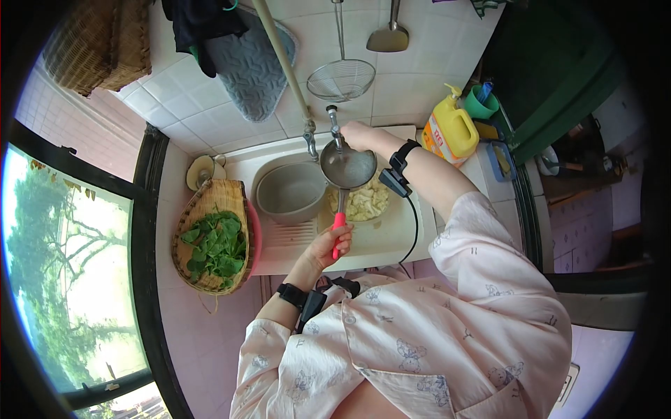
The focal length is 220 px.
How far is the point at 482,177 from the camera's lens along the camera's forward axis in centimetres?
50.3

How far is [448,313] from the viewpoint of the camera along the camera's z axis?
205 millimetres

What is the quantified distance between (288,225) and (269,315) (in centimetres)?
41.1

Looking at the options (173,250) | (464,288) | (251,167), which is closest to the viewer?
(464,288)

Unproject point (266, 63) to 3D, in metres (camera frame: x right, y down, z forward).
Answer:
(-0.139, -0.315, 0.375)

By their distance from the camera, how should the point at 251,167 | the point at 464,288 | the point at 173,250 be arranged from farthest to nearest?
the point at 251,167 → the point at 173,250 → the point at 464,288

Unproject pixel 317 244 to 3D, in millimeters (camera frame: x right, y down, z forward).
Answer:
(-28, 79, 455)

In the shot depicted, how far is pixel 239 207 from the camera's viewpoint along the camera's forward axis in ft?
1.991

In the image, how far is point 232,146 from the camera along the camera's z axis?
28.83 inches

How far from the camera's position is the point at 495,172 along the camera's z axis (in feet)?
1.536

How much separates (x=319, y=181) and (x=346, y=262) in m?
0.349

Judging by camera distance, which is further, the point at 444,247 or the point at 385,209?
the point at 385,209

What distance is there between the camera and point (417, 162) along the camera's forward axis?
0.327 metres

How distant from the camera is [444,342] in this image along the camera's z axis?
16.5 centimetres

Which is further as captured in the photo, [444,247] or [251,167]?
[251,167]

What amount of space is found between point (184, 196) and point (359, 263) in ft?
2.177

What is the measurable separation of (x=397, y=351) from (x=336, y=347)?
0.084m

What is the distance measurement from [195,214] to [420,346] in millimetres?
715

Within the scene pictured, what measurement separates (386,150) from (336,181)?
0.261 m

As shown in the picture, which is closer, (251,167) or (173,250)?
(173,250)

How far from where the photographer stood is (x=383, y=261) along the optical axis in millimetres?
643

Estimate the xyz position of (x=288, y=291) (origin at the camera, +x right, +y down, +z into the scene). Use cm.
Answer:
(-8.3, 16.6, 39.9)

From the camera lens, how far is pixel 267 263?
2.260ft
